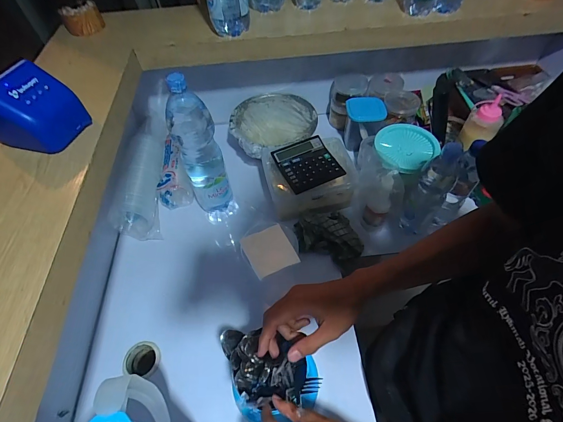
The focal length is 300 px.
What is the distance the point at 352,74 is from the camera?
2.765 ft

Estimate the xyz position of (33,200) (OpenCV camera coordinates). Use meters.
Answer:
(-0.334, -0.015, 0.409)

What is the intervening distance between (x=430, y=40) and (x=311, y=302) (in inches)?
25.54

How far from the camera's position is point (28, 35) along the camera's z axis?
78.6 cm

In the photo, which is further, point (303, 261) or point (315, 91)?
point (315, 91)

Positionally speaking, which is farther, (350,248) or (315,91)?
(315,91)

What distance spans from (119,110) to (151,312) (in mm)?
394

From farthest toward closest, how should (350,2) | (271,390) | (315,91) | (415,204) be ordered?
(315,91), (350,2), (415,204), (271,390)

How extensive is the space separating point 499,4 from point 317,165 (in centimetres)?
61.6

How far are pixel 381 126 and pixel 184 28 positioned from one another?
0.531 metres

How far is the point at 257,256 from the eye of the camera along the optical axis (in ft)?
1.703

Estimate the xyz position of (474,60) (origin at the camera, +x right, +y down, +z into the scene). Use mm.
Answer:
(581, -452, 915)

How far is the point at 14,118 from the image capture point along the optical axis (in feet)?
1.360

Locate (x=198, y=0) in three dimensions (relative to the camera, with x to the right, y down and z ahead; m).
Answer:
(-0.207, -0.524, 0.757)

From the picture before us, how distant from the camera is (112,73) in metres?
0.578

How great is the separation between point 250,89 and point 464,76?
2.052ft

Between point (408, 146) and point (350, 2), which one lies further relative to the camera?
point (350, 2)

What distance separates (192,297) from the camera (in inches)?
24.58

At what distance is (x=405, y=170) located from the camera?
2.005 feet

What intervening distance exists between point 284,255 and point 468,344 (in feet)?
0.937

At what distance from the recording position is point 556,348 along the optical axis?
10.62 inches

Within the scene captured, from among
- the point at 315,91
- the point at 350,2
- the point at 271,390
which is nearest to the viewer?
the point at 271,390

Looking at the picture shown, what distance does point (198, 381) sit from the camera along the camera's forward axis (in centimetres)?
54.3
